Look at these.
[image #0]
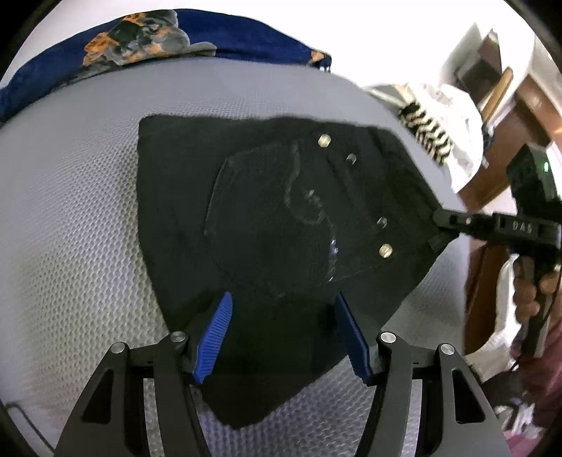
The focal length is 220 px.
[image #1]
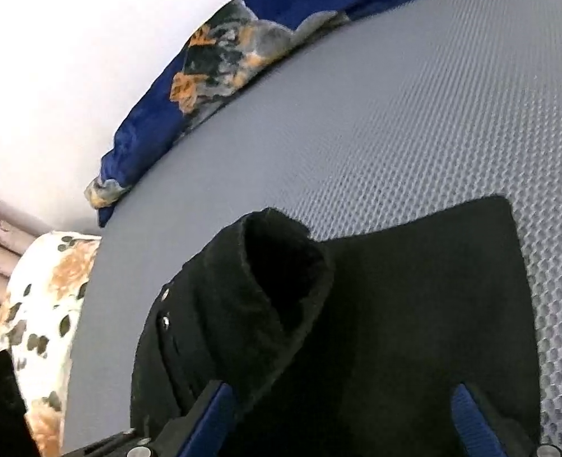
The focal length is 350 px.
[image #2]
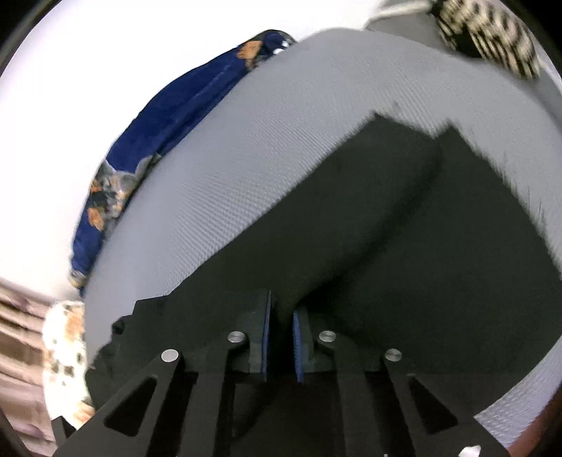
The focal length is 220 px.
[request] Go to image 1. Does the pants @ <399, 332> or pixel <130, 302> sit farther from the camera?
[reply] pixel <130, 302>
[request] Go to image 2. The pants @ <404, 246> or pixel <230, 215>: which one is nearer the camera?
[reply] pants @ <404, 246>
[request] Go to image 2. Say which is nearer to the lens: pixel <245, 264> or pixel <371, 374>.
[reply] pixel <371, 374>
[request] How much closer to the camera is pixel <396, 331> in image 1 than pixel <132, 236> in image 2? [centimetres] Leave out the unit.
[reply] 19.7
